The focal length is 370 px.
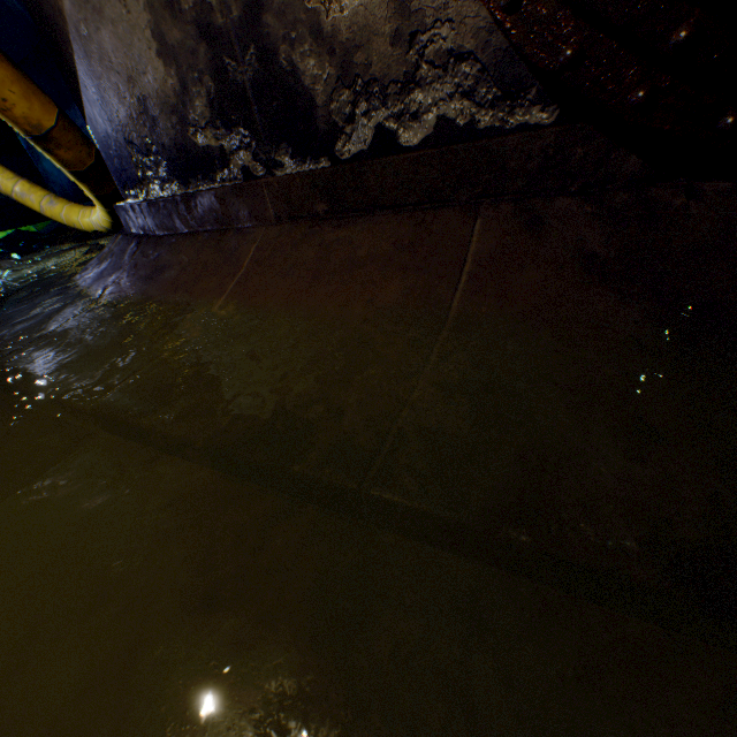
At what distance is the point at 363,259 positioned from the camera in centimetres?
171

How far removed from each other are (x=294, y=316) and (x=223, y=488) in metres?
0.81

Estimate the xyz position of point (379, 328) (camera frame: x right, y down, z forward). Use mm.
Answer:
(42, -153, 1415)

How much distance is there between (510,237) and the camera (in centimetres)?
144

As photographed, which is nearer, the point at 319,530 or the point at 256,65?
the point at 319,530

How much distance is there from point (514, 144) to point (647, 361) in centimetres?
103

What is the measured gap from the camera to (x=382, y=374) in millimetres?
1215

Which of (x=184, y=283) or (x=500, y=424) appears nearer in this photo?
(x=500, y=424)

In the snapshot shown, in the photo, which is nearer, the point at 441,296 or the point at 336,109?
the point at 441,296

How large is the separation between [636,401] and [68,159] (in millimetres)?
4907

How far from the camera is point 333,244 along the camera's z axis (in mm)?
1848

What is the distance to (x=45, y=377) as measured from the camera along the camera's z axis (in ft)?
5.86

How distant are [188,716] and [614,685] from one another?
2.43 feet

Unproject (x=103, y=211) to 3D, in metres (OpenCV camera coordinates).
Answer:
(-3.43, -2.03, 4.77)

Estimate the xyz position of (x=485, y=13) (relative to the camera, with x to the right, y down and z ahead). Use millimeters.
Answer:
(441, -1340, 1390)

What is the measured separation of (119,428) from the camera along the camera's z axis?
142cm

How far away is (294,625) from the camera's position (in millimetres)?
767

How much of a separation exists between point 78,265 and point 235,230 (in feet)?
10.9

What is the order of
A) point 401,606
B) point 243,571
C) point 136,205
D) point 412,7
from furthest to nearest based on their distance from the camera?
point 136,205 > point 412,7 > point 243,571 > point 401,606

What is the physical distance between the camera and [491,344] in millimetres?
1187

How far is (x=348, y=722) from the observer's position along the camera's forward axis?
62 centimetres

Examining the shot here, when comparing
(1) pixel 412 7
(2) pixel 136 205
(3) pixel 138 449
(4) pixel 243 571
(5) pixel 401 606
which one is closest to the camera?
(5) pixel 401 606

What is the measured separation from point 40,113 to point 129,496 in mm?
3803
